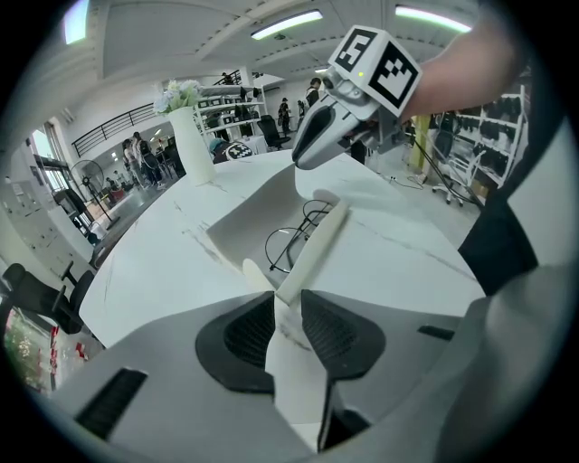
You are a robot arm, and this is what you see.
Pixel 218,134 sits 2.973 m from the camera.
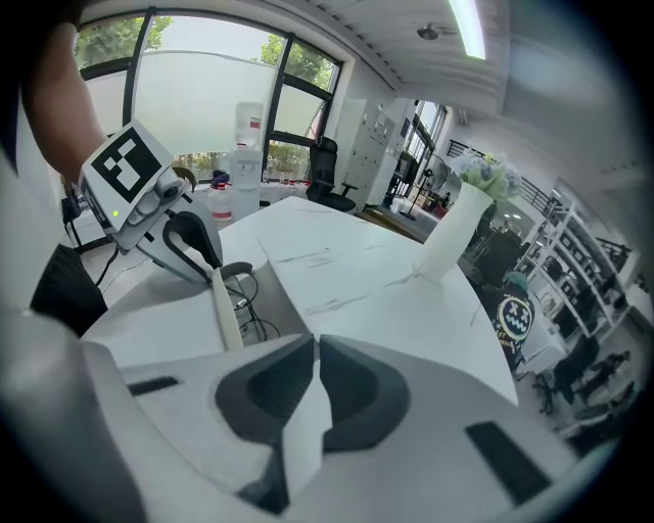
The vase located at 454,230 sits 0.268 m from the camera.
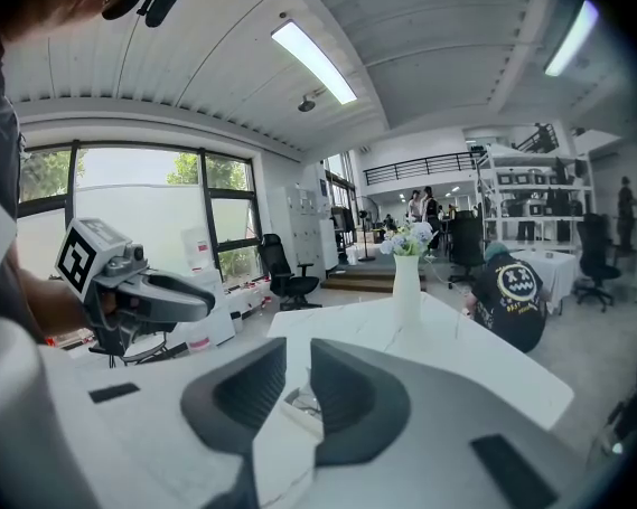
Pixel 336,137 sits 2.998 m from the camera.
